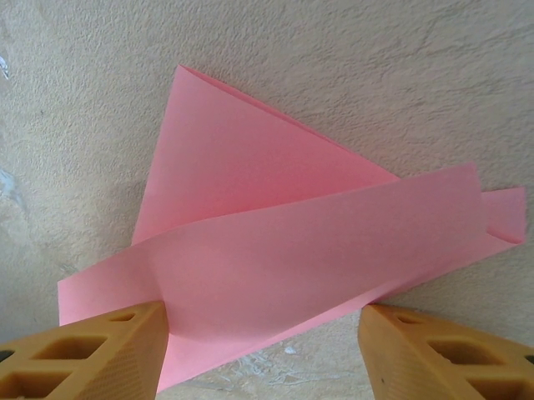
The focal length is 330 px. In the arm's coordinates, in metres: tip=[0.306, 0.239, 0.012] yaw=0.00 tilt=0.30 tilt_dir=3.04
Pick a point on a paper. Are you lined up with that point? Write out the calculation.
Paper: pixel (275, 242)
Where the gripper would land: (267, 316)
Error right in the image ≈ 0.002 m
Error up in the image ≈ 0.027 m
Image right, in the arm's axes = (cos(yaw), sin(yaw)) = (cos(0.00), sin(0.00)) = (1.000, 0.000)
Image up, in the arm's axes = (-sin(yaw), cos(yaw)) = (0.000, 1.000)
Move = error right × image right + error up × image up = 0.002 × (1.000, 0.000) + 0.027 × (0.000, 1.000) = (0.002, 0.027) m
Target = tip + move = (0.306, 0.239) + (0.002, 0.027) = (0.308, 0.266) m
Length of the move = √(0.002² + 0.027²) = 0.027 m
Lined up (within 0.02 m)? 0.027 ≥ 0.02, so no
